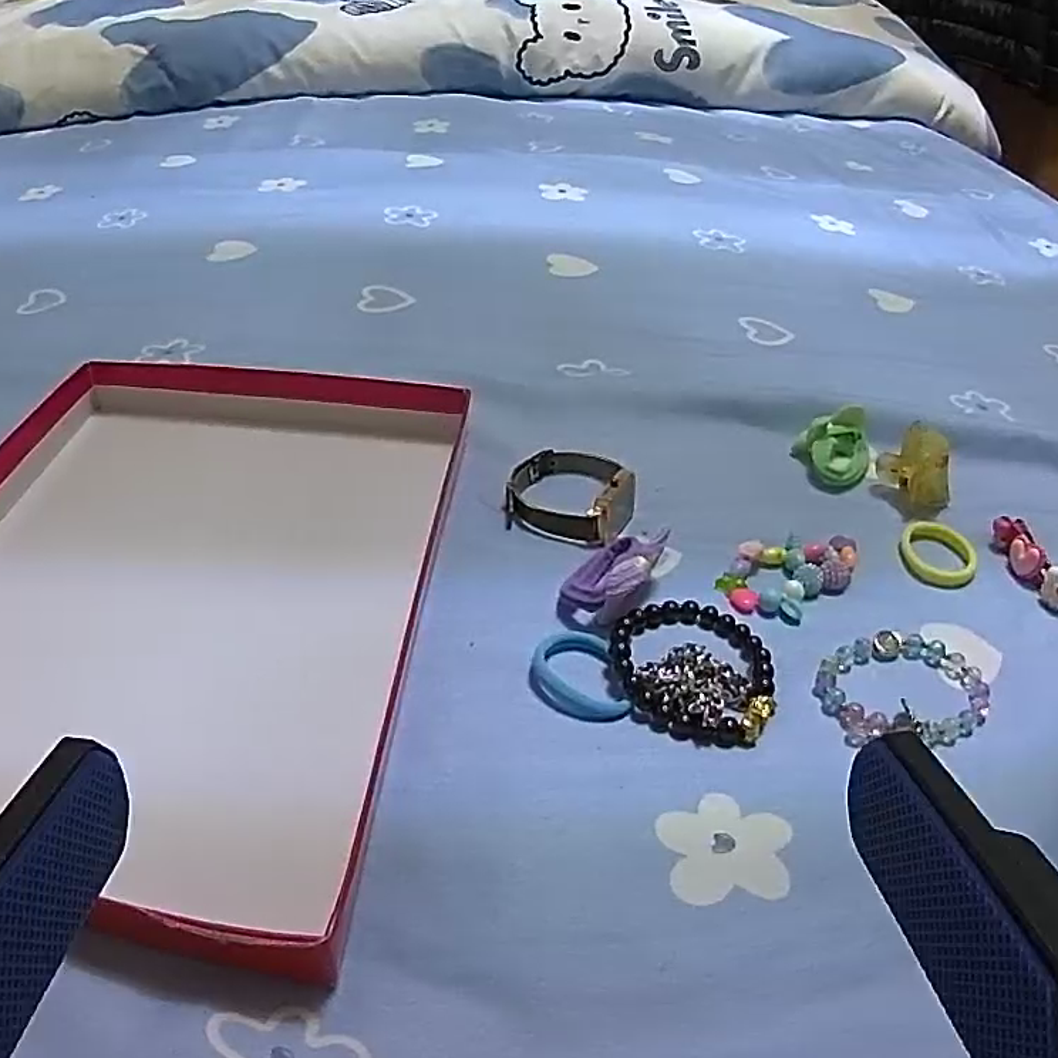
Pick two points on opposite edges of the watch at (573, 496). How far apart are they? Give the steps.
Real size: about 6.0 cm
Endpoints: (508, 482), (633, 509)
Size in the image = sqrt((633 - 508)^2 + (509 - 482)^2) = 128 px
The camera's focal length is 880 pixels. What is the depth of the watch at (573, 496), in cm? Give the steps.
Distance = focal length * real size / size in the image = 880 * 6.0 / 128 = 41.2 cm
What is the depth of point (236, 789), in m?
0.262
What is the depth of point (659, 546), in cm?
34.4
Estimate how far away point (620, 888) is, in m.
0.236
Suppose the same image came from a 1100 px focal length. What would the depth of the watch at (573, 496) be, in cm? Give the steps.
Distance = focal length * real size / size in the image = 1100 * 6.0 / 128 = 51.6 cm
